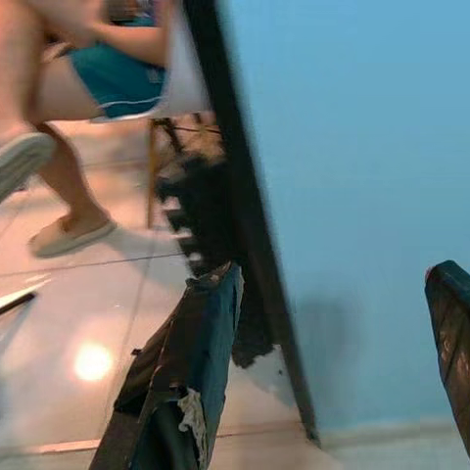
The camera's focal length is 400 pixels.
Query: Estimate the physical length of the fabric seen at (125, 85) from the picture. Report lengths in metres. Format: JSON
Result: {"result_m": 0.207}
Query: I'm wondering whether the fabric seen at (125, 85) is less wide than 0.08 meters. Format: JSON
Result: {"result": false}
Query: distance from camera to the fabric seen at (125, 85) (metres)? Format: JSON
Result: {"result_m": 0.877}
